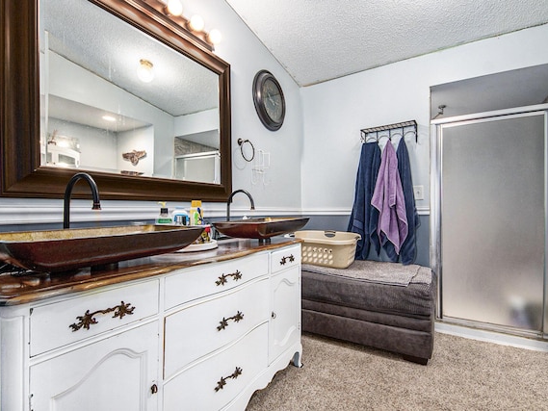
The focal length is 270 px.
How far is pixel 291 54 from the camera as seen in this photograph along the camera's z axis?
2451 mm

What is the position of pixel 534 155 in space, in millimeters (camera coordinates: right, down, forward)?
(1979, -380, 1994)

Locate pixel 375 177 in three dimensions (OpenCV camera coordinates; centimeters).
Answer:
(92, -25, 242)

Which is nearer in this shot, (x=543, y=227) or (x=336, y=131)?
(x=543, y=227)

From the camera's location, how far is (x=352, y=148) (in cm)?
269

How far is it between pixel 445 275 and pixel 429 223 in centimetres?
46

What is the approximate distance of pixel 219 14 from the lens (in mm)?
1850

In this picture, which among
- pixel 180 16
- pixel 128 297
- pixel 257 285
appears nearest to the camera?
pixel 128 297

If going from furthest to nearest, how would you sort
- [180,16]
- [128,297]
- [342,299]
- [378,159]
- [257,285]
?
[378,159] → [342,299] → [180,16] → [257,285] → [128,297]

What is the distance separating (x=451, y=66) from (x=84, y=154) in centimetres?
270

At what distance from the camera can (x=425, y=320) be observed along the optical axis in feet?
5.40

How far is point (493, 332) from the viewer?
6.69ft

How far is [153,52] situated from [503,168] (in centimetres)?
259

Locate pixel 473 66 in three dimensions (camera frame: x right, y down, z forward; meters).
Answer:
(1.63, -1.13, 2.15)

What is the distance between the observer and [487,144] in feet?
7.04

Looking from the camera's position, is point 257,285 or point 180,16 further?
point 180,16

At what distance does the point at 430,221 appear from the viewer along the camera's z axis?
7.55 ft

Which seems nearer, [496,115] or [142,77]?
[142,77]

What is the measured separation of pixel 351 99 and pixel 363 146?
551 millimetres

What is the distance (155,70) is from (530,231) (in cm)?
278

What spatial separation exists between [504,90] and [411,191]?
1.34m

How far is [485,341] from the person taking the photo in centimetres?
202

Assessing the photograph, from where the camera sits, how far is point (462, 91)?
2.45m
